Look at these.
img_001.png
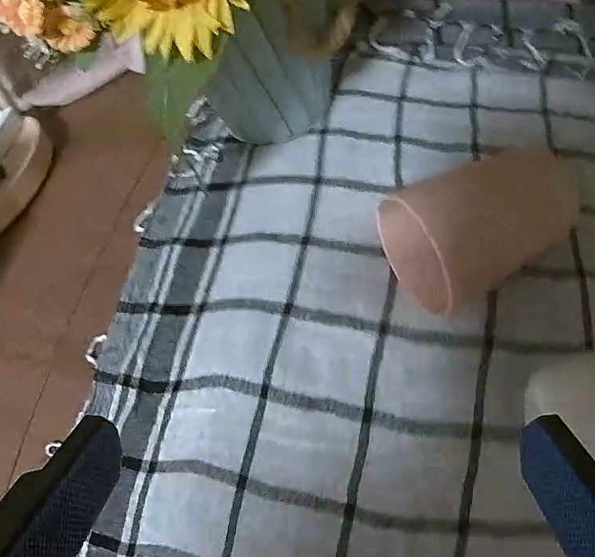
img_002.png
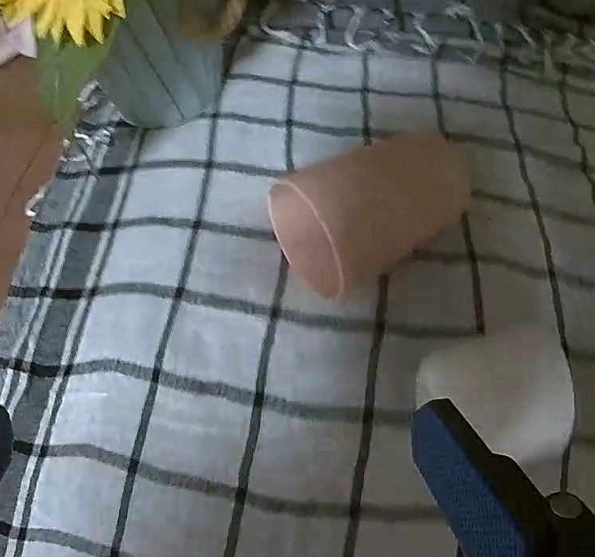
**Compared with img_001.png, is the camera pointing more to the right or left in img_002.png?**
right

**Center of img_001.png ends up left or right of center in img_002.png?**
left

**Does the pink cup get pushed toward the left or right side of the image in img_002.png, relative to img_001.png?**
left

